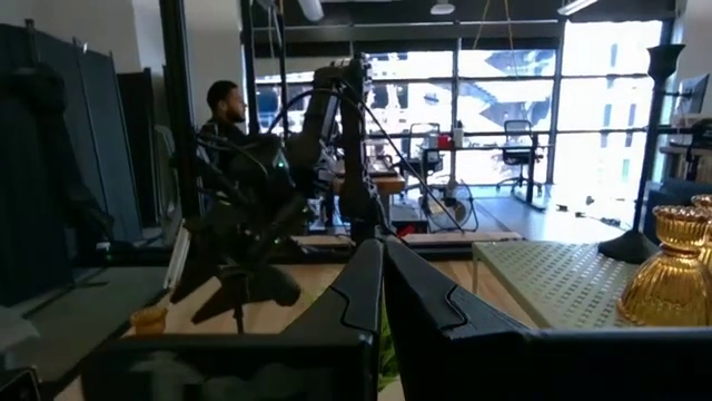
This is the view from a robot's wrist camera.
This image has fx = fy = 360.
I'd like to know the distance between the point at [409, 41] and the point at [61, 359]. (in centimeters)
437.7 centimeters
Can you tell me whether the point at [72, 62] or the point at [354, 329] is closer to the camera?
the point at [354, 329]
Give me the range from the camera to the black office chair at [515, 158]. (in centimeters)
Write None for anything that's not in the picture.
426.1 centimeters
